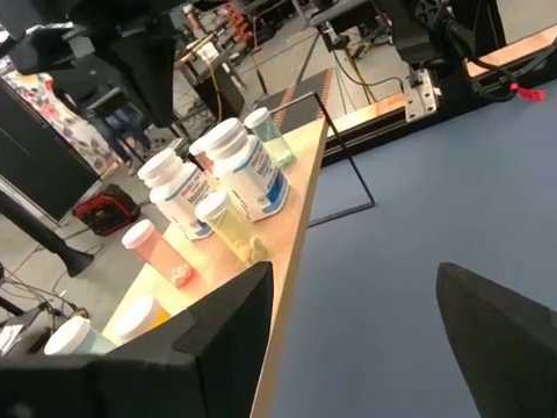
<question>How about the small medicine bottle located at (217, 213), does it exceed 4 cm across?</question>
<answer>No</answer>
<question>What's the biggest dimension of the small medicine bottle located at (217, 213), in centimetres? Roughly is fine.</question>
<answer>7 cm</answer>
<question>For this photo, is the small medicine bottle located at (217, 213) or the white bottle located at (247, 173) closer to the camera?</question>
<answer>The small medicine bottle</answer>
